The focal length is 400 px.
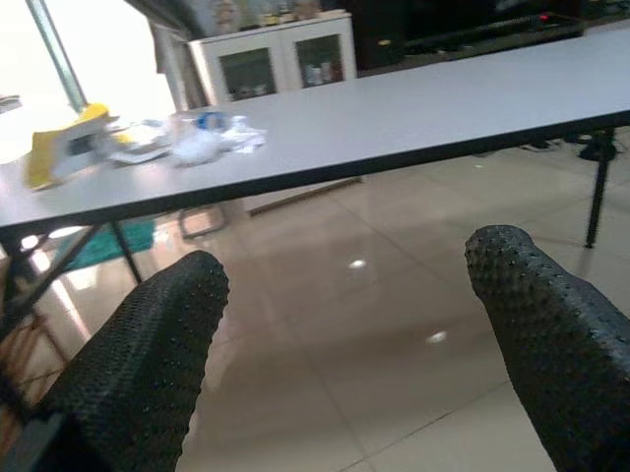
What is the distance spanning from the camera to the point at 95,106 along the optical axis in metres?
0.676

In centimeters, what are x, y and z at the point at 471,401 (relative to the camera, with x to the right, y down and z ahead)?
(35.9, 38.6, 92.0)

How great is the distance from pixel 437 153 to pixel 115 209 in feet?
1.343

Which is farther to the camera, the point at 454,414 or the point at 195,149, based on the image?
the point at 454,414

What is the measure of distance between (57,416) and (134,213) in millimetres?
412

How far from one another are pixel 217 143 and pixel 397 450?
73.2 centimetres

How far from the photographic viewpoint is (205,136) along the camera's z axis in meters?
0.665

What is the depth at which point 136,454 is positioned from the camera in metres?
0.133

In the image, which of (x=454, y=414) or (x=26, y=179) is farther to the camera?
(x=454, y=414)

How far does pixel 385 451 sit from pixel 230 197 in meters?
0.677

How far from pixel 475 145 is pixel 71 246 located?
0.888m

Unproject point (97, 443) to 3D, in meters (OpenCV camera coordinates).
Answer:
(-0.067, 0.064, 0.122)

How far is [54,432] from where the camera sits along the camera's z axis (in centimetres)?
12.1

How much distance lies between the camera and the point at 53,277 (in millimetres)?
849

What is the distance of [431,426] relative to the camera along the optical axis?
2.912ft

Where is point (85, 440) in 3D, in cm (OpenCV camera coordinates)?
(-7.0, 6.2, 12.0)

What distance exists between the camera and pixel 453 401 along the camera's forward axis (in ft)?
3.045

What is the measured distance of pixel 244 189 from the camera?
0.500m

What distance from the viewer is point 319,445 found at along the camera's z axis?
0.893 m
